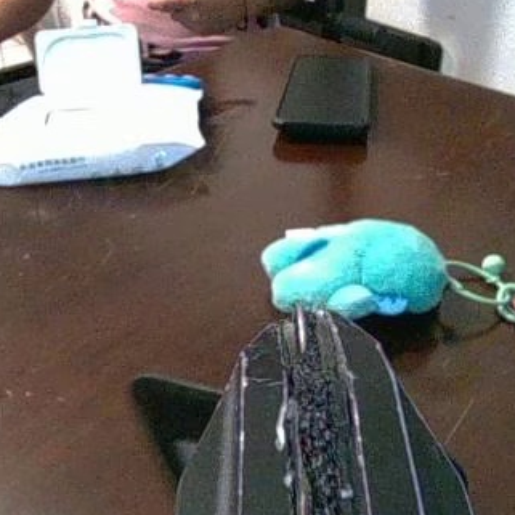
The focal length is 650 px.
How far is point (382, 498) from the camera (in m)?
0.067
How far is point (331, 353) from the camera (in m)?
0.091
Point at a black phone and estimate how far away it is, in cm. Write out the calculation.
Location: (326, 98)
Edge pixels: (282, 96), (370, 101)
Apparent size = √((370 - 282)² + (101 - 96)²) = 88 px
True size ≈ 7.3 cm
Distance = focal length · true size / apparent size = 650 · 7.3 / 88 = 53.9 cm
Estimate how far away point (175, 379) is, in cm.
32.6
